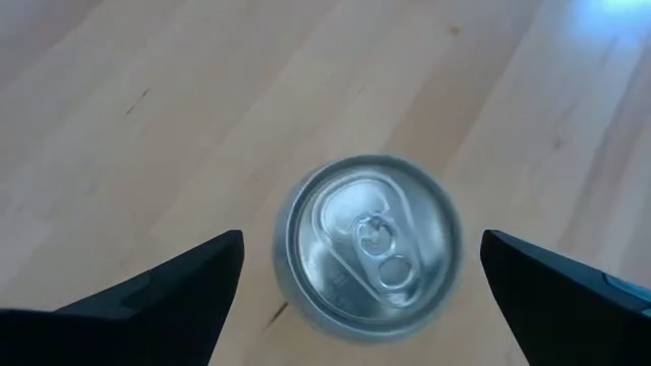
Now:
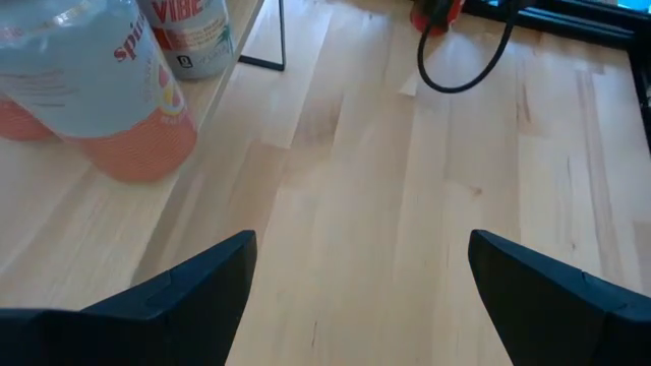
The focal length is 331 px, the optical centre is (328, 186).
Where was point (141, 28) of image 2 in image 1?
out of view
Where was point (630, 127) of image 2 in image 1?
out of view
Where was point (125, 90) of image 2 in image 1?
out of view
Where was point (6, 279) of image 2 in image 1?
out of view
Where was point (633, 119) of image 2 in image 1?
out of view
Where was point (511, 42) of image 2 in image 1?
out of view
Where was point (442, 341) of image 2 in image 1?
[298, 176]
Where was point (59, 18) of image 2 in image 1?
out of view
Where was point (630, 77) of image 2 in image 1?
out of view
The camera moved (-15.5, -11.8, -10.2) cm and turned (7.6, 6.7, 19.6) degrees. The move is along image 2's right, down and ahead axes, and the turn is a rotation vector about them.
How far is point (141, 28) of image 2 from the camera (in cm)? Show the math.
Match in image 1: out of view, so can't triangulate
Depth ≈ 14.0 cm
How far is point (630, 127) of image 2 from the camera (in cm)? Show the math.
Match in image 1: out of view, so can't triangulate
Depth ≈ 45.7 cm
